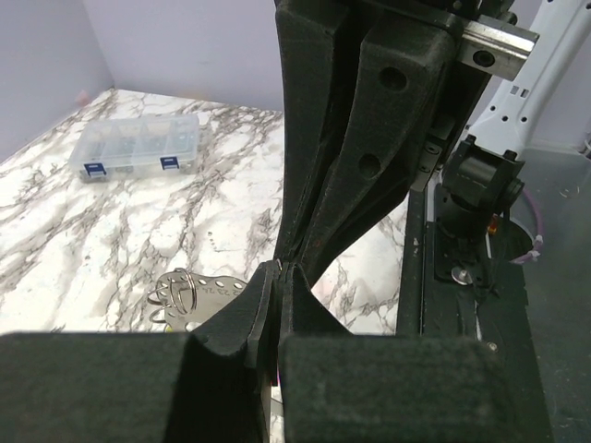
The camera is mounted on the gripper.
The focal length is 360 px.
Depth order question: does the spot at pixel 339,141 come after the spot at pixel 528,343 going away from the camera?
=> nope
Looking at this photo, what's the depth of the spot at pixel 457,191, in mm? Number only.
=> 447
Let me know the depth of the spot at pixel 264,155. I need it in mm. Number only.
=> 663
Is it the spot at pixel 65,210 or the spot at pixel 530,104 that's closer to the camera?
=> spot at pixel 530,104
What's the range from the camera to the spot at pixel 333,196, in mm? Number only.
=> 137
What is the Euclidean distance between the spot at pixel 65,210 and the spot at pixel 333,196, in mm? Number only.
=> 563
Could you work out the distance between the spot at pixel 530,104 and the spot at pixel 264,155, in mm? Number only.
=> 418
